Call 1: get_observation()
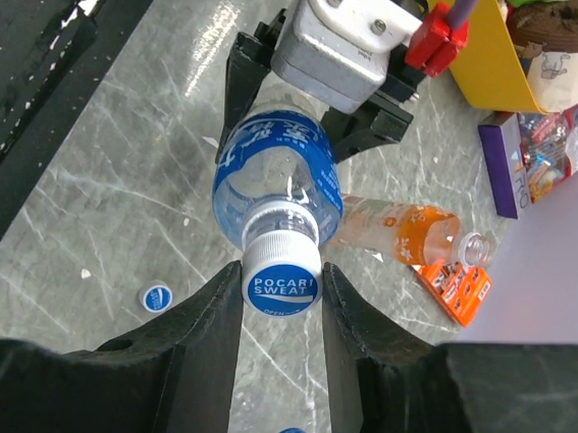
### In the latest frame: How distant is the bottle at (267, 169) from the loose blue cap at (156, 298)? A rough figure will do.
28 centimetres.

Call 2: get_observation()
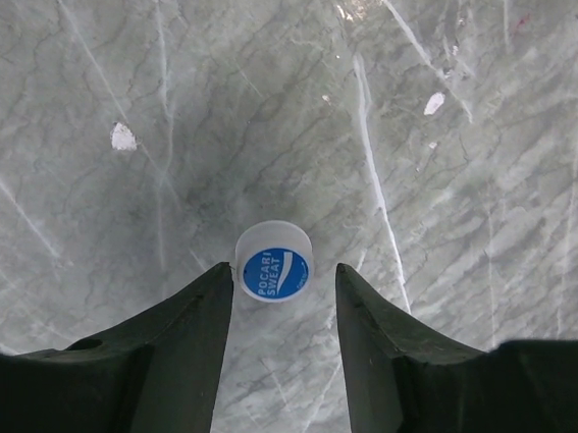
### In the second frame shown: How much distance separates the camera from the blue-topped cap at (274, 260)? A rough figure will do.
15 centimetres.

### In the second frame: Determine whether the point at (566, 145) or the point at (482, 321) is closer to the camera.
The point at (566, 145).

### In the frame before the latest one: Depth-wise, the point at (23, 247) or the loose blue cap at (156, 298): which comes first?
The point at (23, 247).

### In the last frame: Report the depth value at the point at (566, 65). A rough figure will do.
13 centimetres.

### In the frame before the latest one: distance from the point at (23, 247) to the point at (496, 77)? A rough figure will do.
58 centimetres.

